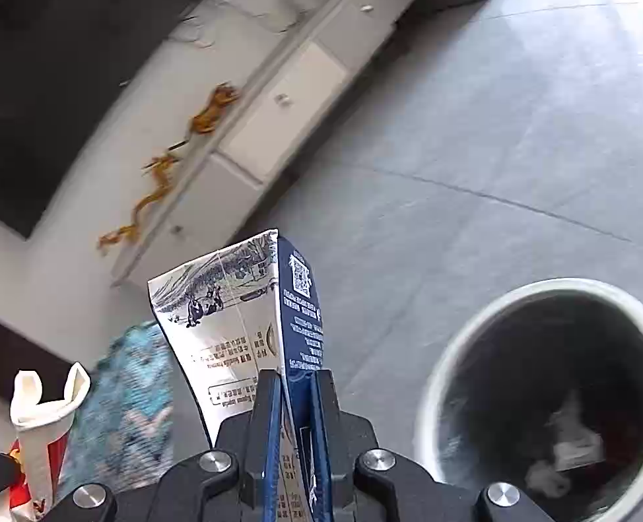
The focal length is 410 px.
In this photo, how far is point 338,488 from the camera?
70mm

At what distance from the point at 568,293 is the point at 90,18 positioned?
6.056ft

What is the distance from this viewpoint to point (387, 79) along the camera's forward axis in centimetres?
164.9

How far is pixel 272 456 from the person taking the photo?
0.080m

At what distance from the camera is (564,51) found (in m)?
0.885

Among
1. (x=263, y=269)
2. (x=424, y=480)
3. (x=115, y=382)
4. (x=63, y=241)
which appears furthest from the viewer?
(x=63, y=241)

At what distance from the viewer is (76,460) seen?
46.2 cm

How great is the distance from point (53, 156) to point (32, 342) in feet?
3.085

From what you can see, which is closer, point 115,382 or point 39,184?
point 115,382

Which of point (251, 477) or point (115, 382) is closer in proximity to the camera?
point (251, 477)

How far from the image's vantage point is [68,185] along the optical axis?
147.5 cm

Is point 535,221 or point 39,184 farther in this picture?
point 39,184

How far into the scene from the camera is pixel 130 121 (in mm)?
1516

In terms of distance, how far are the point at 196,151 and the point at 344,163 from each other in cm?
59.3

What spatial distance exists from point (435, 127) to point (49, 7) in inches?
63.72

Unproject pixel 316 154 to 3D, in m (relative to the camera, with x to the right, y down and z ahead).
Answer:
(-0.018, -0.461, 1.725)

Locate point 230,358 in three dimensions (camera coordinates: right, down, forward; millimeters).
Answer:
(-30, 32, 128)

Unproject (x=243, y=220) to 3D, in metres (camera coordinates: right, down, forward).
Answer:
(-0.308, -0.163, 1.584)

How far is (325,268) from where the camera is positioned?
3.891ft

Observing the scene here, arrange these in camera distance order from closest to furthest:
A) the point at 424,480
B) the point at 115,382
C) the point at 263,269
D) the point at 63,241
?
the point at 424,480 → the point at 263,269 → the point at 115,382 → the point at 63,241

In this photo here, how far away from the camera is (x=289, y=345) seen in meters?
0.120

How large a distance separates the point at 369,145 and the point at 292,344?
54.41 inches

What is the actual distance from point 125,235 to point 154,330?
47.84 inches
